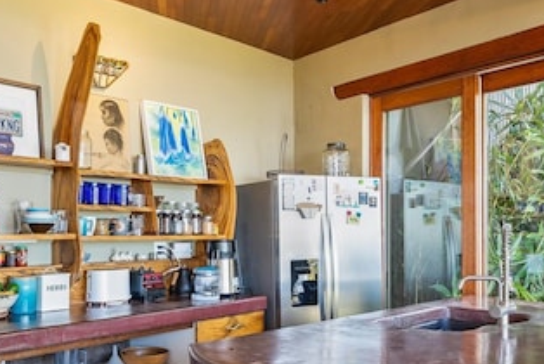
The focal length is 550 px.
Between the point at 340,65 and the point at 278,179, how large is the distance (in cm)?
141

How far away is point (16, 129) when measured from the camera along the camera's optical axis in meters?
3.09

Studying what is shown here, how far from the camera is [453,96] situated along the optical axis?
407 cm

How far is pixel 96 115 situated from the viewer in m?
3.50

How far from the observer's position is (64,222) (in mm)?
3113

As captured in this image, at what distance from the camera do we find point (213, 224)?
3921 millimetres

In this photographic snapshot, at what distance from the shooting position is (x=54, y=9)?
338cm

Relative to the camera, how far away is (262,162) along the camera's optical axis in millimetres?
4739

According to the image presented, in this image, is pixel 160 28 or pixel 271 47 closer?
pixel 160 28

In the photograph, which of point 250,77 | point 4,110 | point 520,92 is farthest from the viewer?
point 250,77

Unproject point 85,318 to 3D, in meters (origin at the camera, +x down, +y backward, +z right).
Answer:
(0.69, -2.67, -0.95)

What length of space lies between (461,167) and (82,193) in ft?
8.43

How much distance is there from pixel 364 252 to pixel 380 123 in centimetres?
106

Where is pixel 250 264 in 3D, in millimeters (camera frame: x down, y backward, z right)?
(596, -3907, -165)

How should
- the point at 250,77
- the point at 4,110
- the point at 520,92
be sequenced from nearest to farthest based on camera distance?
the point at 4,110, the point at 520,92, the point at 250,77

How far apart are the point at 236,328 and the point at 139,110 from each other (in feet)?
5.34

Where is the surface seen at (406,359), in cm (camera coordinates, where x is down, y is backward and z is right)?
(54, -165, 40)

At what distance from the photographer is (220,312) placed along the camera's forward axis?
3264 mm

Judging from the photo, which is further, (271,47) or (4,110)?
(271,47)

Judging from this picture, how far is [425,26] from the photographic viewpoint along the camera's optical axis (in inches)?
161

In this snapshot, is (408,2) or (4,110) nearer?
(4,110)

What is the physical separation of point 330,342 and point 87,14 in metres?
2.73

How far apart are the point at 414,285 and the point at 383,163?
98 centimetres
